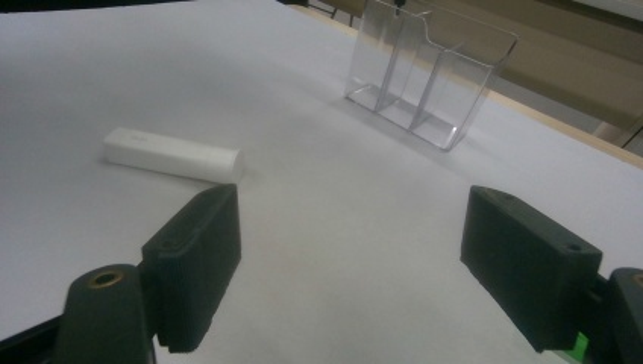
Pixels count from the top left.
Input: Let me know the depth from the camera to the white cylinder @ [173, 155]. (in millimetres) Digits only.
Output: 217
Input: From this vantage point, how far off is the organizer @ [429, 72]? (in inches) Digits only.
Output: 11.3
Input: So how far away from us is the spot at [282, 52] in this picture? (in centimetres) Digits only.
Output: 42.1
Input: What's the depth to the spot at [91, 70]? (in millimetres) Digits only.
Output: 309
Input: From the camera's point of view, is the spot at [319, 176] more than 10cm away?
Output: Yes.
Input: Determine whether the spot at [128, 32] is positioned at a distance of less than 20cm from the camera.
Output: No.
